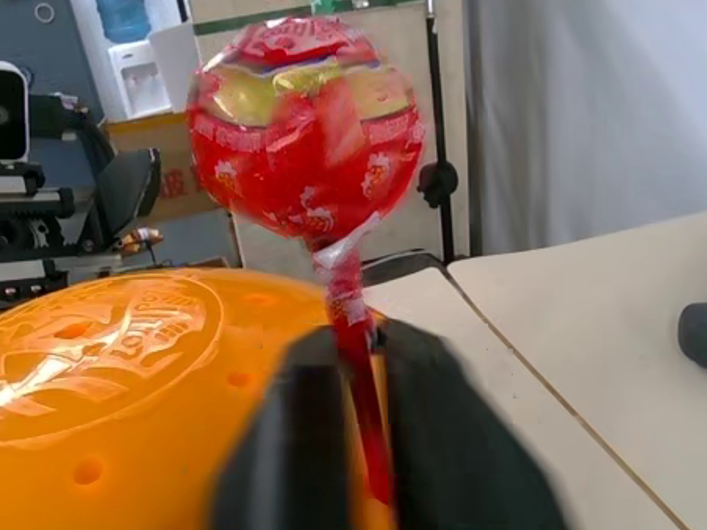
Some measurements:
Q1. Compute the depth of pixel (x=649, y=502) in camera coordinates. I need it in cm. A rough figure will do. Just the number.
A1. 34

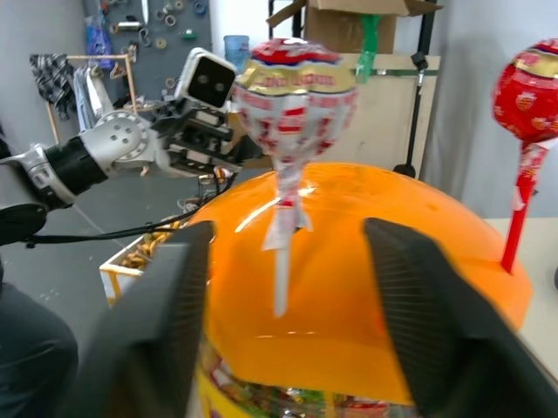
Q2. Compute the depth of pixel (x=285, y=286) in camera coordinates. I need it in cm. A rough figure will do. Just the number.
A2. 11

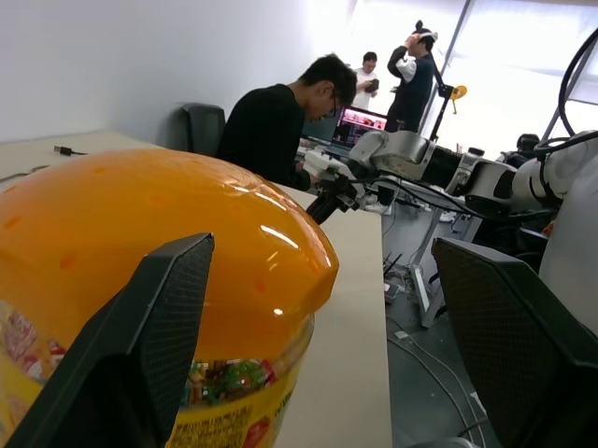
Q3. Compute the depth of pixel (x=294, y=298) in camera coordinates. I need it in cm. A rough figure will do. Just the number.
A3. 13

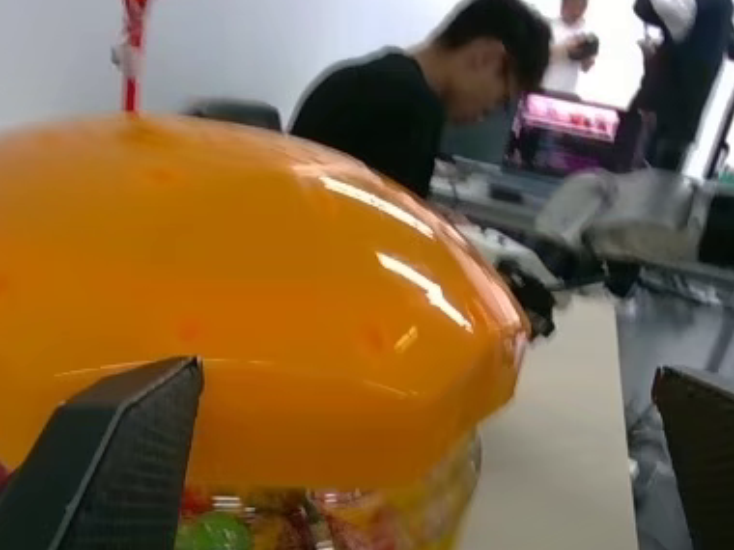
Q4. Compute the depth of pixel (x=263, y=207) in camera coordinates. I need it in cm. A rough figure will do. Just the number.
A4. 14

